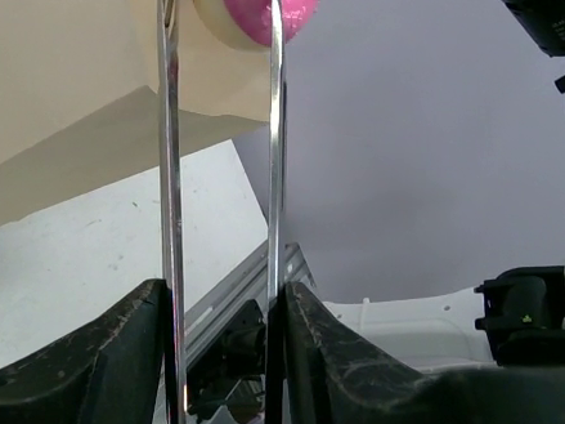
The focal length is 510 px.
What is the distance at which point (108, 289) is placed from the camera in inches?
21.23

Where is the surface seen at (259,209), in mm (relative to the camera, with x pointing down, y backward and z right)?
(-4, -863, -40)

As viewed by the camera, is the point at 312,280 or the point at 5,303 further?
the point at 312,280

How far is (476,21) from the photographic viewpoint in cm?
71.3

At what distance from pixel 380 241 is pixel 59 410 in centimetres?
85.0

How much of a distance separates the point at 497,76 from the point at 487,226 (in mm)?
222

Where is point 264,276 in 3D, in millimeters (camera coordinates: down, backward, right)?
(104, -815, -30)

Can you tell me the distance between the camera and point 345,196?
2.849ft

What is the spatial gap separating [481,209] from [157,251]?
49.3 cm

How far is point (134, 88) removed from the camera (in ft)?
0.705

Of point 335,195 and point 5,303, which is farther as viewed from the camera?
point 335,195

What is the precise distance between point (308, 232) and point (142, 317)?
815 millimetres

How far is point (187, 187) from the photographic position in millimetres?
708

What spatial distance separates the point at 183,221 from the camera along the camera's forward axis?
0.683 meters

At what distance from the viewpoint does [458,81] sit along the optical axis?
2.452 feet

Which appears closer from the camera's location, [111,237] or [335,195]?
[111,237]

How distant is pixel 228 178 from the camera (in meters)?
0.805

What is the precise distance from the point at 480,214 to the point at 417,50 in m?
0.263

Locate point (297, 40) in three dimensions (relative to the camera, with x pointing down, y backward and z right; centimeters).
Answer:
(-26.7, -80.5, 2.3)

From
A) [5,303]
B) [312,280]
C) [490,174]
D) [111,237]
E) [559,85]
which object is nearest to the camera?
[559,85]

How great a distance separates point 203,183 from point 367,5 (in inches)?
13.77

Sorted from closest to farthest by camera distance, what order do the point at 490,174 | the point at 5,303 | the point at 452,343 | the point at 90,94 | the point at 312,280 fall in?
the point at 90,94 → the point at 5,303 → the point at 452,343 → the point at 490,174 → the point at 312,280

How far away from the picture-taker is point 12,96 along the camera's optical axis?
0.242m
